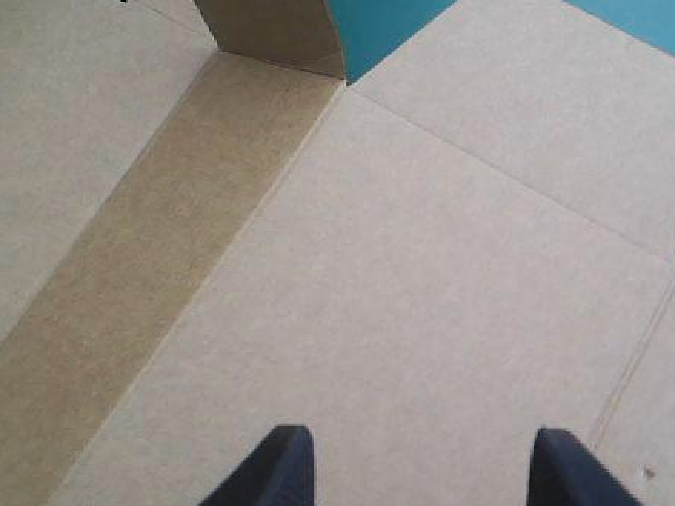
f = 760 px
Q1. In 3D, how far are the fingertips from the flat lid at (x=429, y=256)?
A: 46.1 centimetres
B: 25.3 centimetres
C: 83.8 centimetres
D: 13.9 centimetres
A1. B

